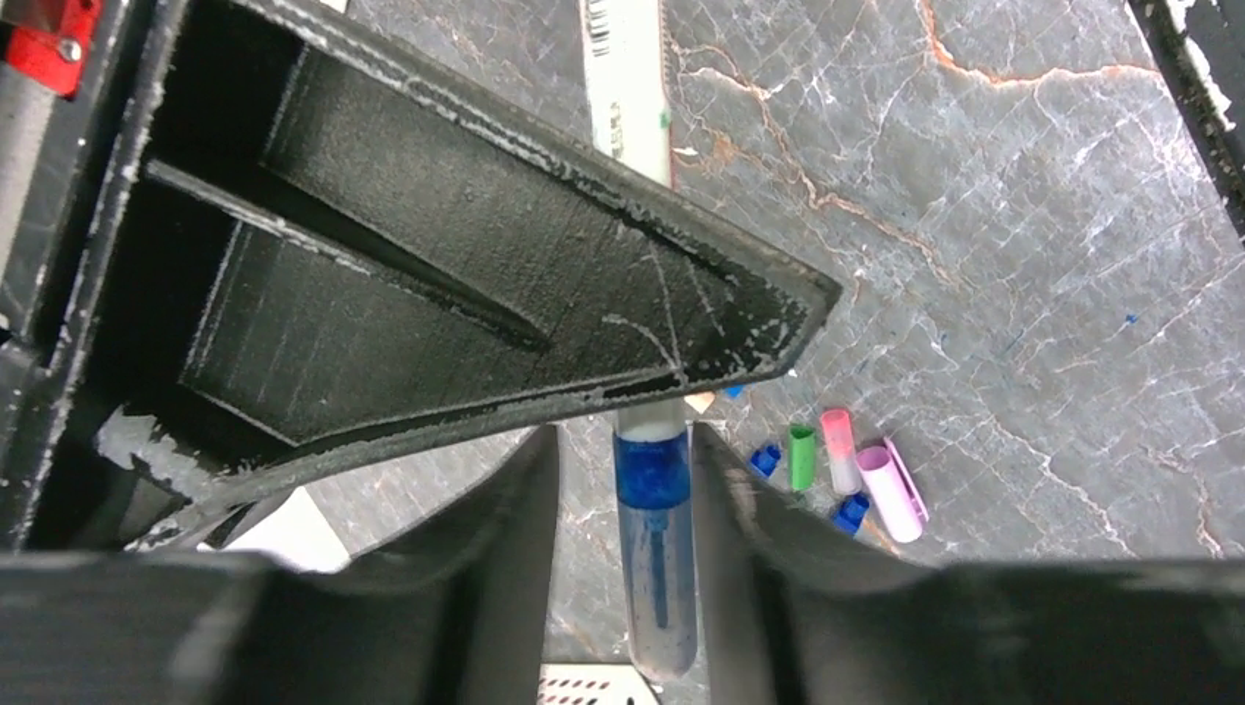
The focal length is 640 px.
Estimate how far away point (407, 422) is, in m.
0.09
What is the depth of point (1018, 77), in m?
0.21
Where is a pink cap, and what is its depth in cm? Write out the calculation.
Location: (884, 470)
Edge pixels: (870, 446), (916, 538)
Apparent size = sqrt((916 - 870)^2 + (538 - 446)^2) = 103 px
True size ≈ 4.3 cm
Distance from the camera = focal length * true size / apparent size = 640 * 4.3 / 103 = 26.7 cm
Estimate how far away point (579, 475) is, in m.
0.41
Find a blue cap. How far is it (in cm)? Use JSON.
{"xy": [853, 507], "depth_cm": 30.0}
